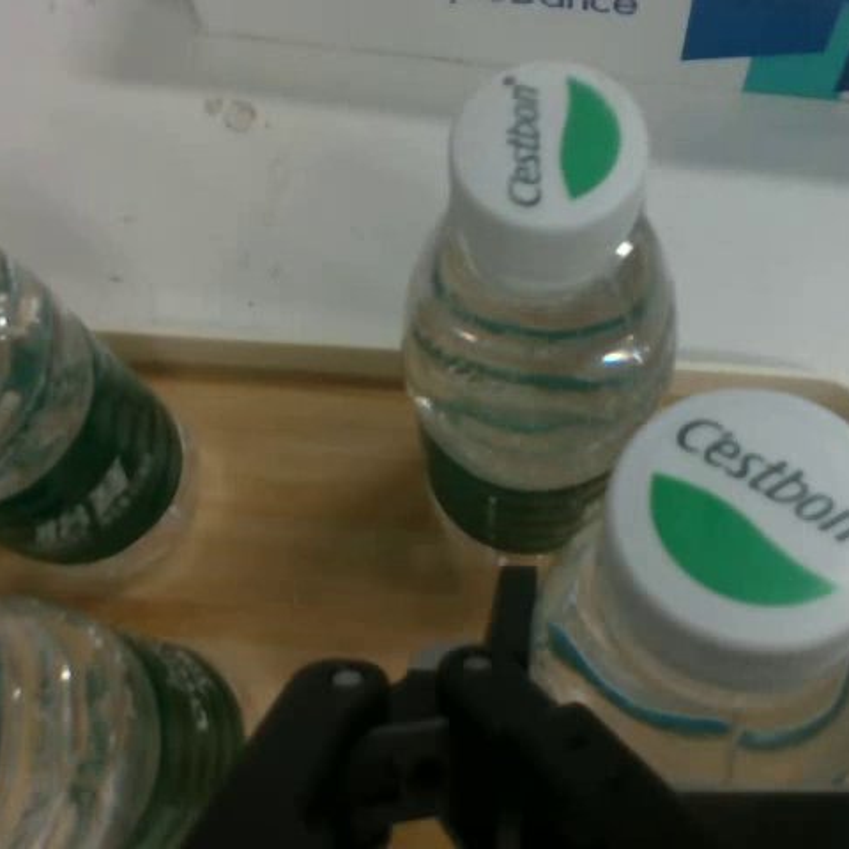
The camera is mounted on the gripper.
Operator: I'm about to grab the cap at column 549, row 140. How wide is it?
A: 30 mm
B: 15 mm
C: 60 mm
Robot: A
Operator: Compare the depth of the bottle at column 706, row 618 and the cap at column 549, row 140; which is closer to the camera?
A: the bottle
B: the cap
Robot: A
